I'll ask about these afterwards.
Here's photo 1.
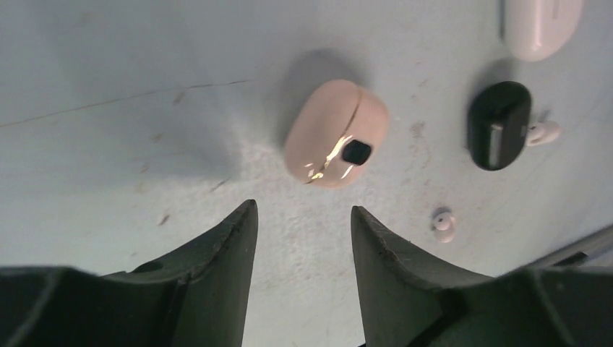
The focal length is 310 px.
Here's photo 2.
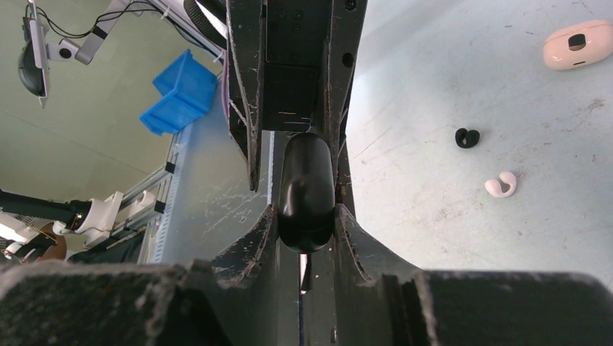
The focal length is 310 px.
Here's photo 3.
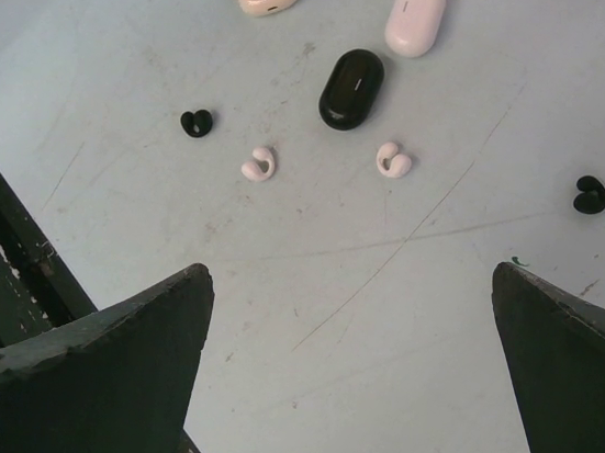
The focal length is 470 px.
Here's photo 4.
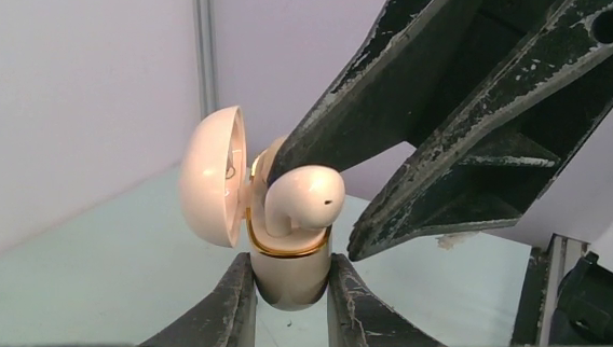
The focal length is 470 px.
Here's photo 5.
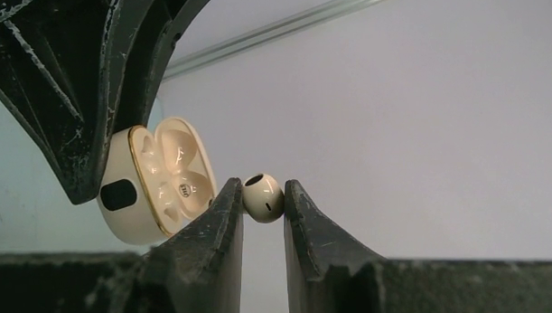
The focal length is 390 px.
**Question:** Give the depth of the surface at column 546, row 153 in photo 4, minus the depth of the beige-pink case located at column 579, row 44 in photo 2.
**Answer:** -15.5 centimeters

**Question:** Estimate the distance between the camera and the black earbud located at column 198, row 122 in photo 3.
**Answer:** 39.1 centimeters

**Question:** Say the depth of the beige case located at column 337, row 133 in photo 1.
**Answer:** 13.6 centimeters

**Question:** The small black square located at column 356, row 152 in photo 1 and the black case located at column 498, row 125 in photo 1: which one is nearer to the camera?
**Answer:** the small black square

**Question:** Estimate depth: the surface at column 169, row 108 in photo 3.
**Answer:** 41.4 centimeters

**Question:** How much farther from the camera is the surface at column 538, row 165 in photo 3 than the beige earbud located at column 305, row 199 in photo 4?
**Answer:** 22.1 centimeters

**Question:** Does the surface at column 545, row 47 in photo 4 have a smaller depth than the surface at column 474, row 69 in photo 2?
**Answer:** yep

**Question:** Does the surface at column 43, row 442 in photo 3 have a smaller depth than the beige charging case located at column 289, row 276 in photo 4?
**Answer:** yep

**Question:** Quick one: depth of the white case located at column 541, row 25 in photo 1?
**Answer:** 15.6 centimeters

